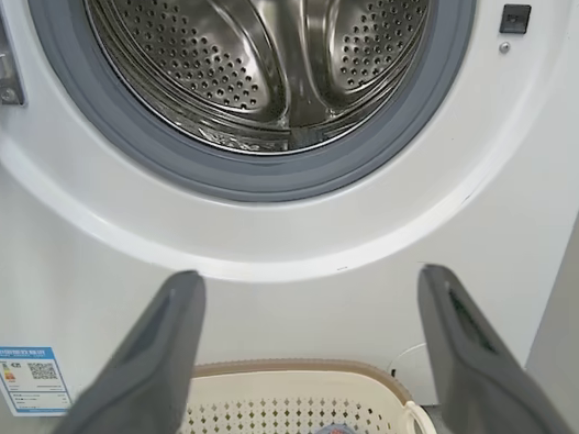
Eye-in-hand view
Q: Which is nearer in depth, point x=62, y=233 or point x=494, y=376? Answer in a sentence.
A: Weighing point x=62, y=233 against point x=494, y=376 for camera distance, the nearer is point x=494, y=376.
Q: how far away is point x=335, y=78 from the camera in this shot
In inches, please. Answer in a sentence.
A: From the look of it, point x=335, y=78 is 17.6 inches from the camera.
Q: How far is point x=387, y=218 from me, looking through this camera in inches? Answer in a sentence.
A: Point x=387, y=218 appears at a camera distance of 19.2 inches.
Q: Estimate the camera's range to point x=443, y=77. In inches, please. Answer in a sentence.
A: From where the picture was taken, point x=443, y=77 is about 16.4 inches away.
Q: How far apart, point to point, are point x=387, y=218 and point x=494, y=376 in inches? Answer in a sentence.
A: Measured in 3D, the distance from point x=387, y=218 to point x=494, y=376 is 16.3 inches.
